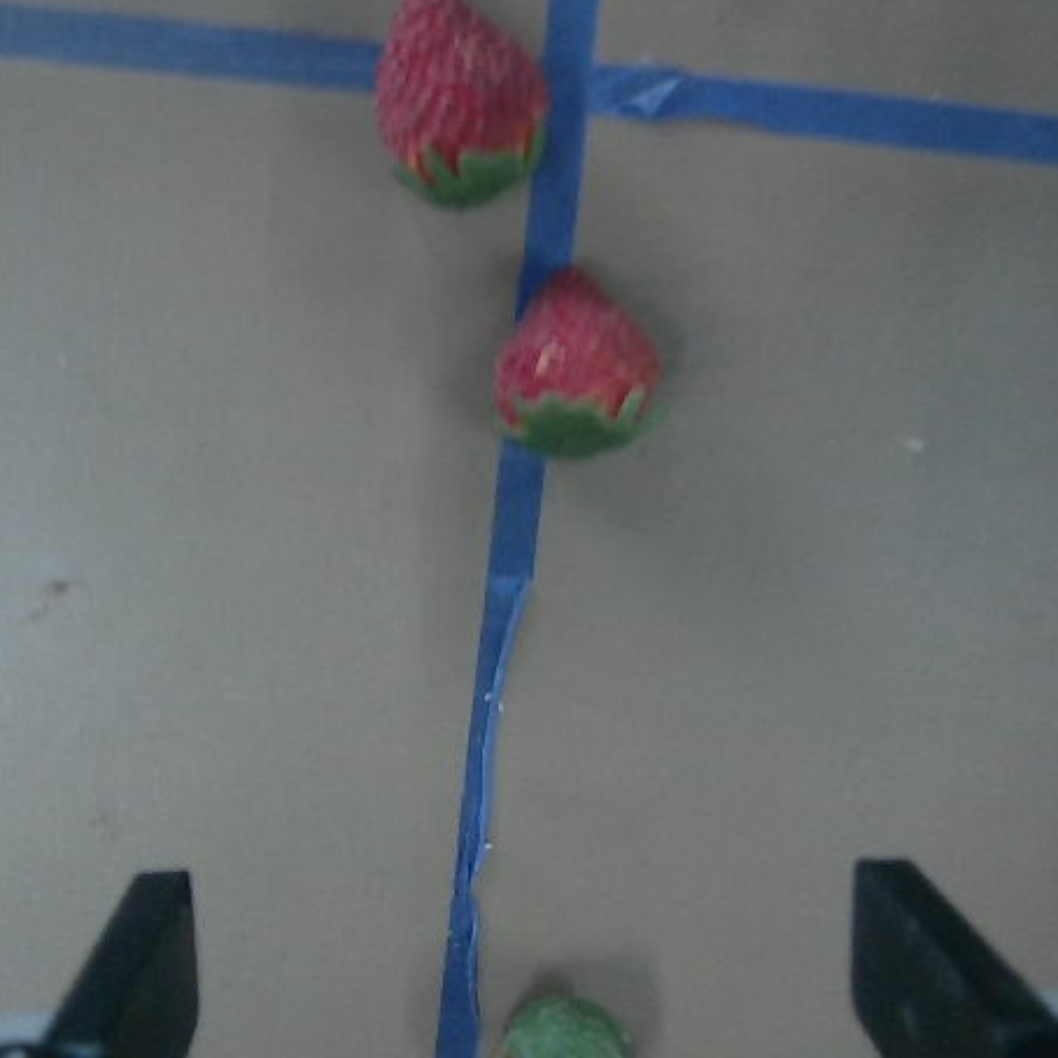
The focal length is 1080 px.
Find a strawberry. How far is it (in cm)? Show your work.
Location: (460, 92)
Edges: (385, 49), (530, 170)
Size in the image = √((530 - 385)² + (170 - 49)²) = 189 px
Actual size ≈ 3.3 cm
Distance = focal length · actual size / size in the image = 1080 · 3.3 / 189 = 18.9 cm
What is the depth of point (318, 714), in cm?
23.2
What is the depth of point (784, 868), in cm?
24.9
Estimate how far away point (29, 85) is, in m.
0.205
